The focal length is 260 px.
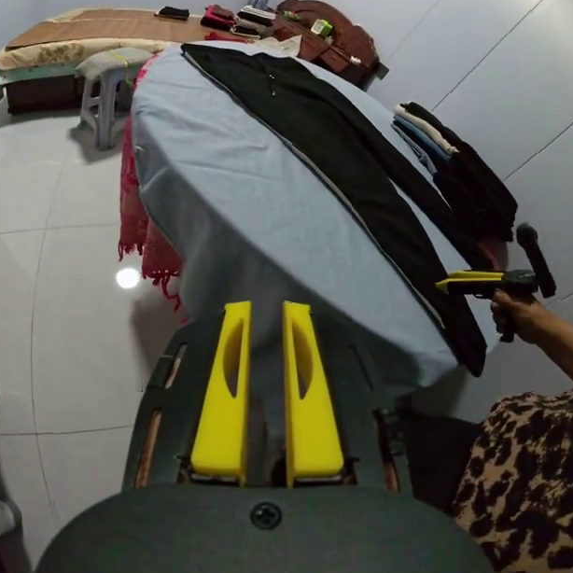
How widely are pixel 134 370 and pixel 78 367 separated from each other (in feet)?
0.705

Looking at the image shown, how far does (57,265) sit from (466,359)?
1.400 m

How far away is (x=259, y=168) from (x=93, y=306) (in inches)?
34.71

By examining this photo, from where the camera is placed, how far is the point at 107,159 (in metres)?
1.208

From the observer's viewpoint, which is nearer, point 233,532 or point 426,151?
point 233,532

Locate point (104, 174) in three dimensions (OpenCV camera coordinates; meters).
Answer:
(-0.978, -0.641, 1.155)

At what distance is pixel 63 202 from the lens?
984 mm

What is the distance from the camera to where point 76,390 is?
2.240 ft

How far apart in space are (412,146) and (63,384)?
5.464 feet

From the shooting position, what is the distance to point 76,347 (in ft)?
2.465

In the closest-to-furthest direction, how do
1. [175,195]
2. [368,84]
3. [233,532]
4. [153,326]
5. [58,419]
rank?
[233,532] → [175,195] → [58,419] → [153,326] → [368,84]

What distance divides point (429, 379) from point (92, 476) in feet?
3.307

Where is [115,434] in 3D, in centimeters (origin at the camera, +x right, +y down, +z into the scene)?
(-57.8, 49.2, 67.6)

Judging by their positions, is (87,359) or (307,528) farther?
(87,359)

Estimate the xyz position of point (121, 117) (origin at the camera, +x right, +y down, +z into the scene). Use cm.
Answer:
(-100.8, -110.4, 127.1)

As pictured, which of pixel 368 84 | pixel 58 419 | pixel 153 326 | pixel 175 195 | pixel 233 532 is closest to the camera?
pixel 233 532

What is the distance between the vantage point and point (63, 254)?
883 mm

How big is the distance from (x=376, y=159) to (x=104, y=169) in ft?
4.527

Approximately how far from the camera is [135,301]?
3.088 ft

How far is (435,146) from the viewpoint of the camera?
0.917 m

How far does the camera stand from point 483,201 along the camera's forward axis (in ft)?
2.626

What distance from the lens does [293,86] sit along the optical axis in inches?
25.07

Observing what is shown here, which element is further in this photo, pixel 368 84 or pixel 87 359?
pixel 368 84
